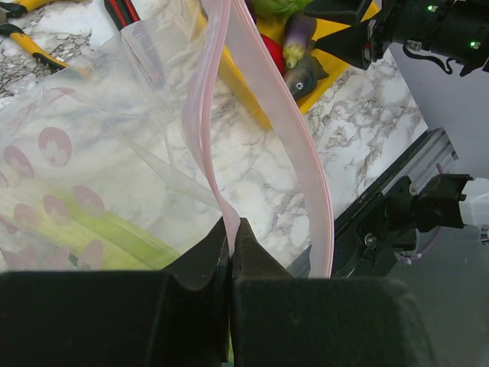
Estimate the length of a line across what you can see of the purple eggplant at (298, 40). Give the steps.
Actual span ≈ 3.7 cm
Opposite edges: (285, 36), (309, 44)
Span in pixels = sqrt((309 - 285)^2 + (44 - 36)^2) = 25 px
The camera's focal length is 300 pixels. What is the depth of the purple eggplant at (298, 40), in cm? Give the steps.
Distance = focal length * actual span / span in pixels = 300 * 3.7 / 25 = 44.4 cm
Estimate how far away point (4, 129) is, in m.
0.321
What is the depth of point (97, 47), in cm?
37.8
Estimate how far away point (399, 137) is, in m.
0.657
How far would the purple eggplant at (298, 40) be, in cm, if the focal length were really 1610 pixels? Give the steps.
Distance = focal length * actual span / span in pixels = 1610 * 3.7 / 25 = 238.3 cm
